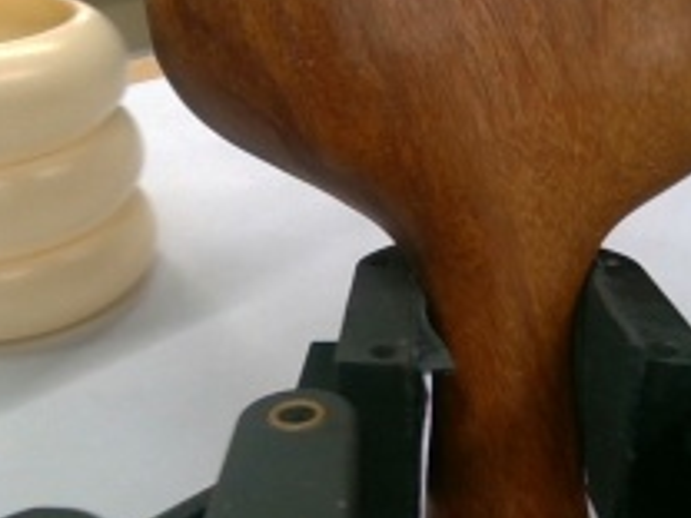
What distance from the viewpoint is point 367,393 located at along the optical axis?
2.70 inches

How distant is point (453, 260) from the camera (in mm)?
77

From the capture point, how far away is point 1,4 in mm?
276

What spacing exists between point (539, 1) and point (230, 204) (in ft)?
0.921

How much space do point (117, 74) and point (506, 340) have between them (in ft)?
0.678

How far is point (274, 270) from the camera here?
0.297 meters

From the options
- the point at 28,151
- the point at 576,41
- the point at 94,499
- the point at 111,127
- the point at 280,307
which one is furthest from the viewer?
the point at 280,307

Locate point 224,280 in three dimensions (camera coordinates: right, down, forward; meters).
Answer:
(-0.047, 0.009, 0.291)

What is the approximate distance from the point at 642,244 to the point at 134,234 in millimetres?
212

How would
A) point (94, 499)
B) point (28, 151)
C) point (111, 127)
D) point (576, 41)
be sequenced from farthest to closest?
point (111, 127)
point (28, 151)
point (94, 499)
point (576, 41)

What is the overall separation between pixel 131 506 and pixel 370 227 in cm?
16.6

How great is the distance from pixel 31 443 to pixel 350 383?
0.182 m

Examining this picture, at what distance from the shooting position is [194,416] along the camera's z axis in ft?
0.745

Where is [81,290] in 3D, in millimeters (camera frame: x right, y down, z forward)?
(-90, 11, 257)

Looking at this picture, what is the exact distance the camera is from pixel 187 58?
84 mm

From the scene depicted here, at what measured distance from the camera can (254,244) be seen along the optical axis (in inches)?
12.36

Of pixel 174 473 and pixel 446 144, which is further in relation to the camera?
pixel 174 473

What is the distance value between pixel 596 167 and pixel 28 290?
0.705ft

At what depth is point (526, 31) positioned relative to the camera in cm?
7.4

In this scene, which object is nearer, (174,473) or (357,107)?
(357,107)

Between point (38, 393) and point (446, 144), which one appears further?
point (38, 393)

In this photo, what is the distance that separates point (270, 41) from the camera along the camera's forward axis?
79mm

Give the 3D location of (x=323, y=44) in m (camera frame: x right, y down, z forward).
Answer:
(-0.002, -0.022, 0.077)
